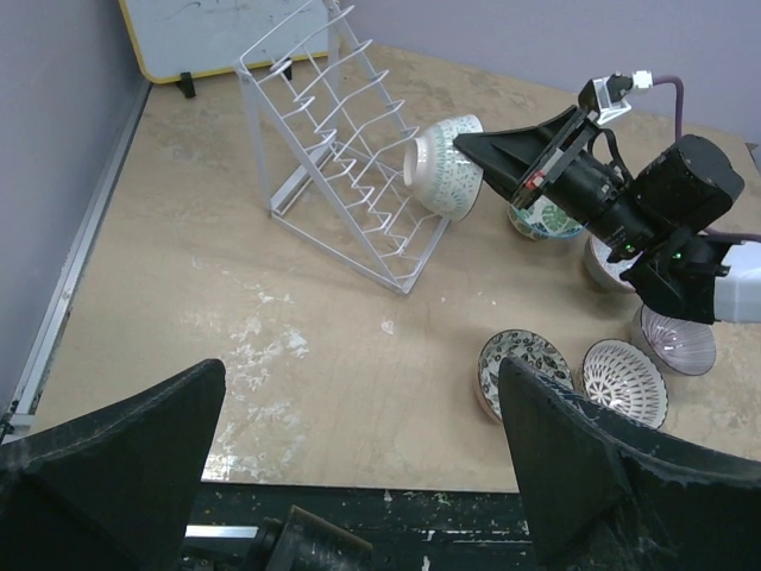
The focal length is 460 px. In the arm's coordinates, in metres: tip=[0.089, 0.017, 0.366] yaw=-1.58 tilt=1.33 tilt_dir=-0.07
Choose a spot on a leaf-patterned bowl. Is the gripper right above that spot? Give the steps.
Leaf-patterned bowl: at (521, 344)
Spot straight below the gripper: (287, 481)
Offset right in the image ≈ 0.254 m
Offset up in the image ≈ 0.150 m
Image right, in the arm's axes = (cos(yaw), sin(yaw)) = (cos(-1.58), sin(-1.58)) = (-0.009, -1.000)
Image up, in the arm's axes = (-sin(yaw), cos(yaw)) = (1.000, -0.009)
Move = offset right × image right + offset up × image up = 0.254 × (-0.009, -1.000) + 0.150 × (1.000, -0.009) = (0.148, -0.255) m
New position = tip + move = (0.089, 0.017) + (0.148, -0.255) = (0.237, -0.238) m
Length of the move = √(0.148² + (-0.255)²) = 0.295 m
Lined up (within 0.02 m)? 0.295 ≥ 0.02, so no
